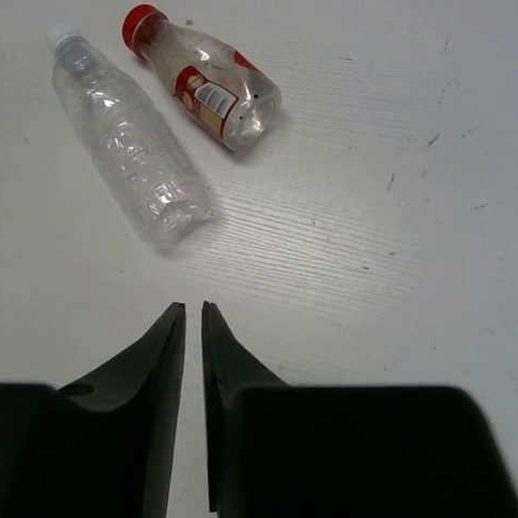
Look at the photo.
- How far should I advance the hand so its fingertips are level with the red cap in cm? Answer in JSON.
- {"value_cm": 29.2}
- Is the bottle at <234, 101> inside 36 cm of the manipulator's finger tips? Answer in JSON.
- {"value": true}
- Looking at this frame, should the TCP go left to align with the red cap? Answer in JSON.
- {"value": true}
